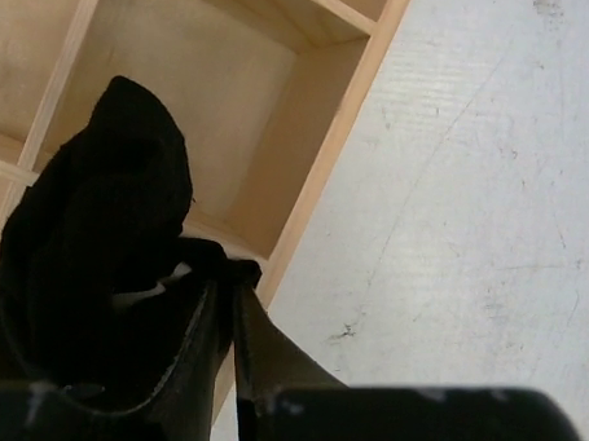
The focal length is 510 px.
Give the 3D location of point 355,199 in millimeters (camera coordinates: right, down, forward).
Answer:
(26, -9, 225)

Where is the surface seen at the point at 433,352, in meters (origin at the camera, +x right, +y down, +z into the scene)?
(0.069, 0.067, 0.263)

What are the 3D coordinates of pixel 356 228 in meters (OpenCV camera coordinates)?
(0.027, 0.004, 0.228)

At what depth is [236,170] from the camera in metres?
0.200

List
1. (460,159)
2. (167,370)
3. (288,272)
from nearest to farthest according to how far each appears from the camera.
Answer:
(167,370)
(288,272)
(460,159)

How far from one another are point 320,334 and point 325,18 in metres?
0.139

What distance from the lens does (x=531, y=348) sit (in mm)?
288

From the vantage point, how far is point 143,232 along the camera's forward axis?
0.114 metres

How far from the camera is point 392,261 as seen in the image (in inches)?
9.44

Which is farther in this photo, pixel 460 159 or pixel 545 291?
pixel 545 291

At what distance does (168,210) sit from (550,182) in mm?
213

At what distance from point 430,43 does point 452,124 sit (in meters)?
0.037

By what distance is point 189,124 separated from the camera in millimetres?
189

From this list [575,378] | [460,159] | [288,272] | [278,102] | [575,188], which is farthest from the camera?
[575,378]

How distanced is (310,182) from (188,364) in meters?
0.072

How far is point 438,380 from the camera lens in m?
0.269

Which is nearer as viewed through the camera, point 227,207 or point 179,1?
point 179,1

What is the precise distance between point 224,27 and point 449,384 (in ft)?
0.684

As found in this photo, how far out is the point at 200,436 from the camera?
0.367 feet

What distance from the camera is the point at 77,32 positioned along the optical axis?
0.439 feet

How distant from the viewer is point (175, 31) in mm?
180
